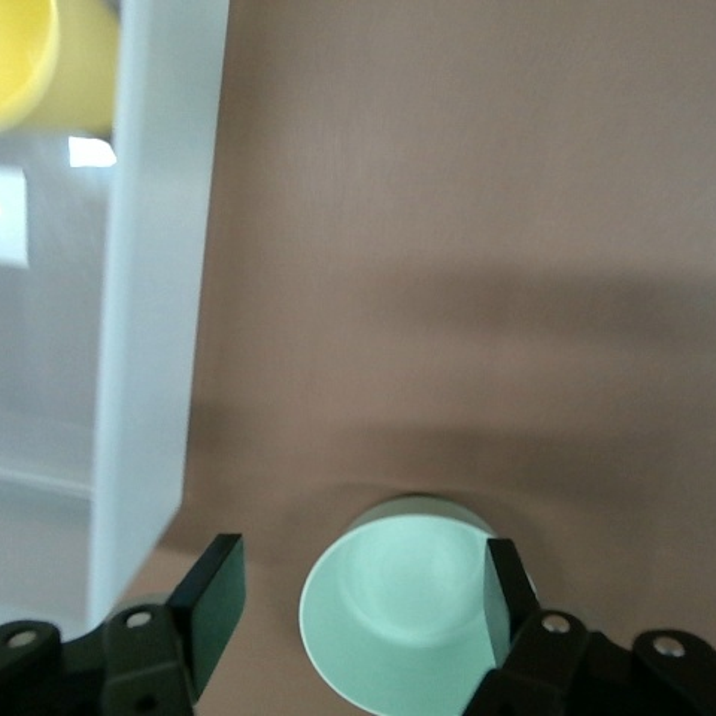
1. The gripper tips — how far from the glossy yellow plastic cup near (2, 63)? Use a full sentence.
The gap from the gripper tips to the glossy yellow plastic cup near (2, 63) is around 10.8in.
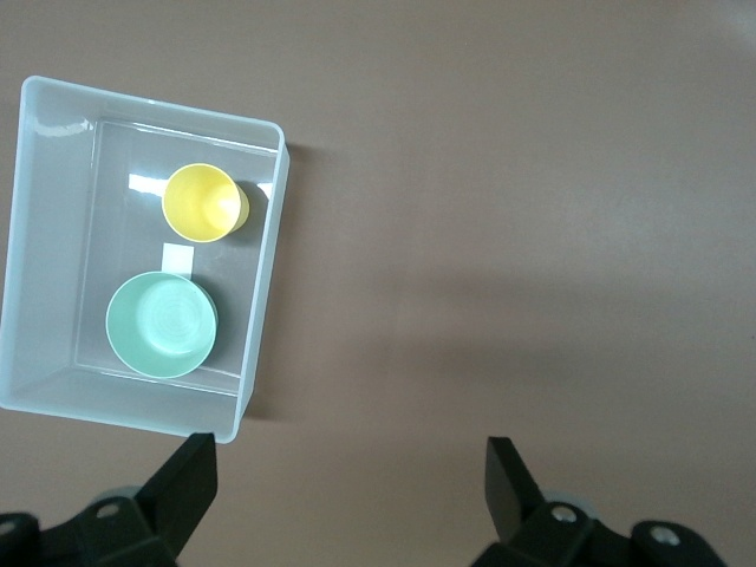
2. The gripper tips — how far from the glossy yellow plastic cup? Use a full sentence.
The gap from the gripper tips to the glossy yellow plastic cup is around 17.3in.
